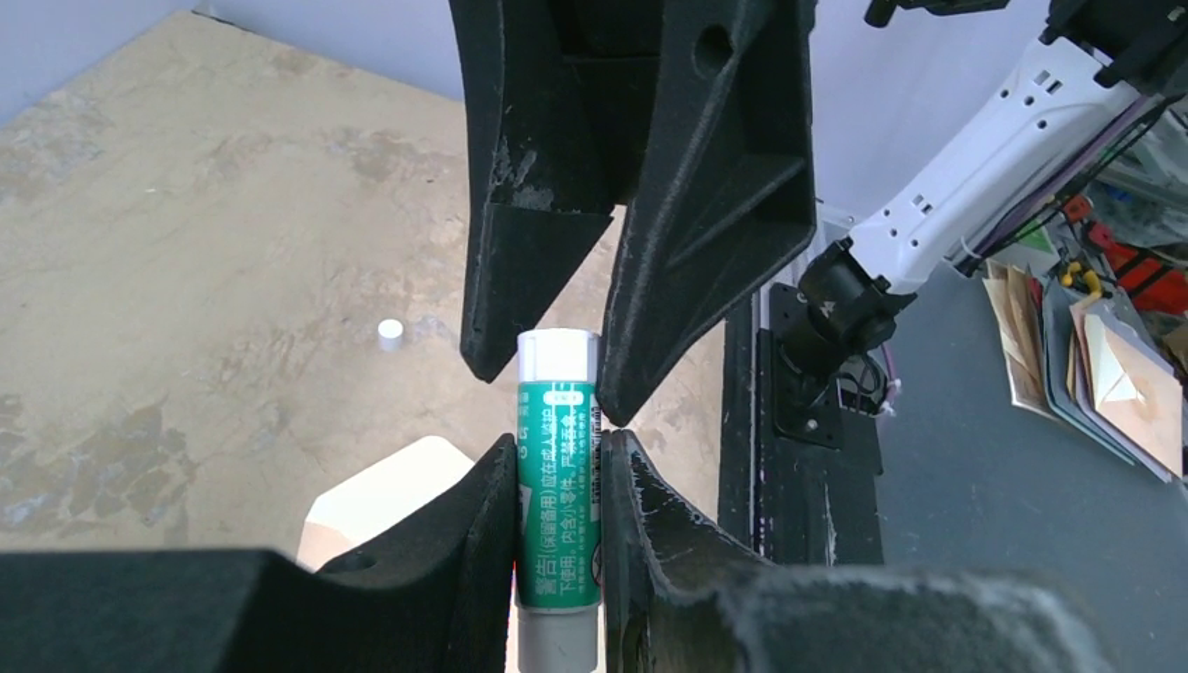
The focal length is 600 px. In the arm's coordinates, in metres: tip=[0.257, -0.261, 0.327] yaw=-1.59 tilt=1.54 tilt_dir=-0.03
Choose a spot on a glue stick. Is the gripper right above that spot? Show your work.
Glue stick: at (558, 421)
Where the gripper would land: (570, 440)
Gap right in the picture ≈ -0.007 m
Gap up in the picture ≈ -0.006 m, after correcting for the viewing angle (in raw pixels, the point is above the landing spot)
Picture right, in the arm's axes = (cos(yaw), sin(yaw)) = (cos(-1.59), sin(-1.59)) = (-0.019, -1.000)
Picture up, in the arm's axes = (-sin(yaw), cos(yaw)) = (1.000, -0.019)
Move = gap right * picture right + gap up * picture up = -0.007 * (-0.019, -1.000) + (-0.006) * (1.000, -0.019) = (-0.006, 0.007) m
New position = tip + move = (0.257, -0.261) + (-0.006, 0.007) = (0.251, -0.254) m
Length of the move = sqrt((-0.006)^2 + 0.007^2) = 0.009 m
Lined up (within 0.02 m)? 0.009 < 0.02, so yes
